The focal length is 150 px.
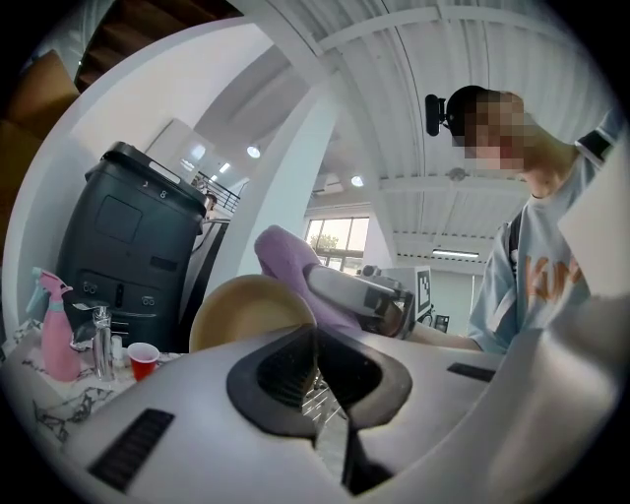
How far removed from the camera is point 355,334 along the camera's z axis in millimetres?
84

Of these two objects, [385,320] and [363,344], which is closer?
[363,344]

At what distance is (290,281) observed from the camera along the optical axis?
111 millimetres

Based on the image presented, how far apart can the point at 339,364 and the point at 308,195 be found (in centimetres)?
66.8

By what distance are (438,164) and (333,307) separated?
2.423 m

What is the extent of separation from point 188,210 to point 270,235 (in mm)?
648

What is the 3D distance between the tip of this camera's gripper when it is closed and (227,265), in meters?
0.475

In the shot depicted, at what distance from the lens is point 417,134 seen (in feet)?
4.008

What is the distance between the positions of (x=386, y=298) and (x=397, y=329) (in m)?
0.039

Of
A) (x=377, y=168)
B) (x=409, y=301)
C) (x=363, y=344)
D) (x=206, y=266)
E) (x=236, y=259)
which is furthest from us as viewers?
(x=377, y=168)

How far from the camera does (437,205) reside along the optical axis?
6.895 ft

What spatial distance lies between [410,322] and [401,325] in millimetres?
18

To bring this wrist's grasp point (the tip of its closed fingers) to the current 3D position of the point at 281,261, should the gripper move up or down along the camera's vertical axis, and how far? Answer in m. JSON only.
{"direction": "up", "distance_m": 0.047}

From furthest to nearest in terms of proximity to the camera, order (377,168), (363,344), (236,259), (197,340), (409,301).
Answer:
(377,168), (236,259), (409,301), (197,340), (363,344)

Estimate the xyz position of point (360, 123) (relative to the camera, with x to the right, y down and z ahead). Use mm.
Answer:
(507, -1393, 1267)

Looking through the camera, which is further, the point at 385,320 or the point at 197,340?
the point at 385,320

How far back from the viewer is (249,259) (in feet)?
1.480

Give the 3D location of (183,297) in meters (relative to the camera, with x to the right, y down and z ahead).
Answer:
(-0.761, 0.265, 0.689)

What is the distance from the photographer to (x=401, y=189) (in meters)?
1.937

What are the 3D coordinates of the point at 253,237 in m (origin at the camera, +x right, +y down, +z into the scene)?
(-0.192, -0.048, 0.456)

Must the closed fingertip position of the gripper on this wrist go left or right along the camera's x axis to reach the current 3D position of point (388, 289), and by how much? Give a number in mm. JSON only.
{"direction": "right", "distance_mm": 70}

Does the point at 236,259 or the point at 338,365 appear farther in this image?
the point at 236,259

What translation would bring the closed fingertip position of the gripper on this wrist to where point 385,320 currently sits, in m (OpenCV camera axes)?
(0.073, 0.023, 0.040)

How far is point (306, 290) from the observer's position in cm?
11.6

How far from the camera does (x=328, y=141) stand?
0.757m

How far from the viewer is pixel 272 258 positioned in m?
0.109

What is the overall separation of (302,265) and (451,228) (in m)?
3.822
